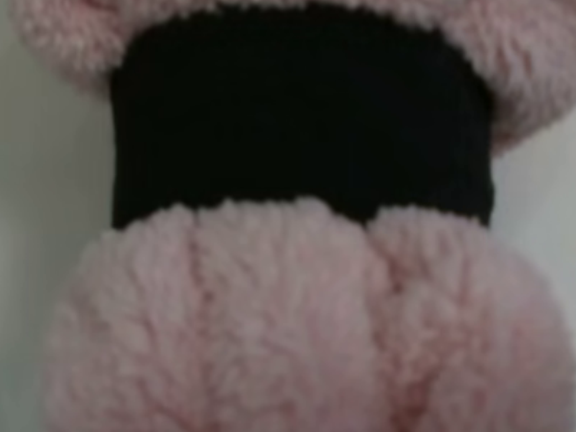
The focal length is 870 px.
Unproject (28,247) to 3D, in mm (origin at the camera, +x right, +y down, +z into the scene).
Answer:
(-53, 6, 176)

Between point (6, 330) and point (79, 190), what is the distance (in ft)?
0.10

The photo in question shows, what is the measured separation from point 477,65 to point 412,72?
1.1 centimetres

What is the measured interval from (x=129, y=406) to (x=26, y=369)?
9.5cm

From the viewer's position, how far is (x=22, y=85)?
0.19 meters

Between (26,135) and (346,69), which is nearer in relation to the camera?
(346,69)

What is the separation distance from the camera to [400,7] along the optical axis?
0.11 metres

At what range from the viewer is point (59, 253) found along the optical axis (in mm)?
176

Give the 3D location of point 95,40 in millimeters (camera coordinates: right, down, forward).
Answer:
(-26, -24, 117)

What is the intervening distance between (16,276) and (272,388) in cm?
10.5

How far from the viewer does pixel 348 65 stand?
107mm

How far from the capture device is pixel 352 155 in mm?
104

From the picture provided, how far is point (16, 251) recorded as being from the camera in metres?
0.17

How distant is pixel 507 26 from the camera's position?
113 millimetres

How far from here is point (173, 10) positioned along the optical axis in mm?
112

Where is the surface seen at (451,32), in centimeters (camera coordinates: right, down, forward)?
(2.1, -2.4, 11.3)

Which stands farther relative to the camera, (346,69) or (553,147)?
(553,147)

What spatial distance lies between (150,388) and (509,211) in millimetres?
112

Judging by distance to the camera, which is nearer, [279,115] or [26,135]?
[279,115]

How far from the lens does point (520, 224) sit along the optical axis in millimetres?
177
